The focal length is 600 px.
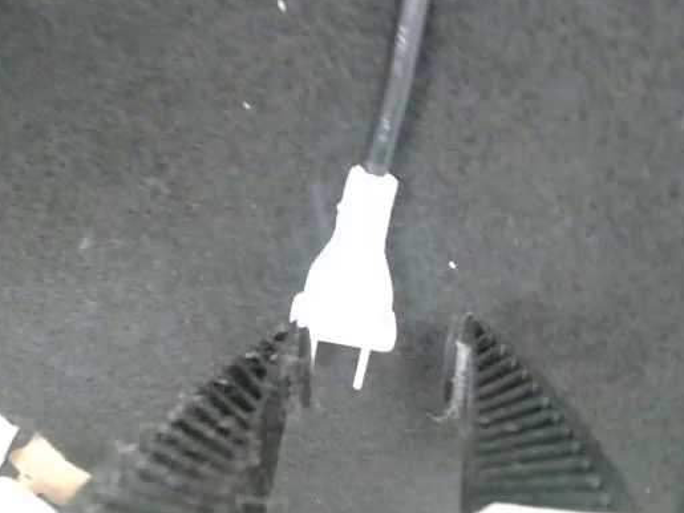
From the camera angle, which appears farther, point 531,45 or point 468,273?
point 468,273

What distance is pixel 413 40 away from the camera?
11.7 cm

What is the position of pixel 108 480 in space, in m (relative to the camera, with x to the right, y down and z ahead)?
(-0.033, 0.032, 0.085)

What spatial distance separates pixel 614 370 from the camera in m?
0.15

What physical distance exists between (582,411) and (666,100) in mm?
80

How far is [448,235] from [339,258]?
0.082 feet

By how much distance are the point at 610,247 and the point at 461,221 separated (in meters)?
0.03

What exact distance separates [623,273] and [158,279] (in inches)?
4.24

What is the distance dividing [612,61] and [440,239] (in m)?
0.05

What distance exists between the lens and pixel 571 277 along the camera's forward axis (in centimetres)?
13.9

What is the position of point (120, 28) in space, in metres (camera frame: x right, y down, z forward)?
(-0.043, -0.044, 0.117)

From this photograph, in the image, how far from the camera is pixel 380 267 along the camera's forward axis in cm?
13.6

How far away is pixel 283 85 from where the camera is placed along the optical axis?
0.12 metres

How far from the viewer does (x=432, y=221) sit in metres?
0.13

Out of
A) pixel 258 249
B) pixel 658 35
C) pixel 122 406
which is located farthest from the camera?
pixel 122 406

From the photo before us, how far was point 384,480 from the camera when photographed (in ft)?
0.56

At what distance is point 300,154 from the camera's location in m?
0.13

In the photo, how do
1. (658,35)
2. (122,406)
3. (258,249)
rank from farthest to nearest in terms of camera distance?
(122,406) → (258,249) → (658,35)

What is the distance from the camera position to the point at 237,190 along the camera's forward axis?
0.432ft

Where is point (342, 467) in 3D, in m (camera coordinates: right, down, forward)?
(0.000, 0.059, 0.168)

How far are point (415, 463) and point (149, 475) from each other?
0.10 m

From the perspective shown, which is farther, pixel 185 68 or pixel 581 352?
pixel 581 352

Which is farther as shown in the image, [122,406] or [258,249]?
[122,406]
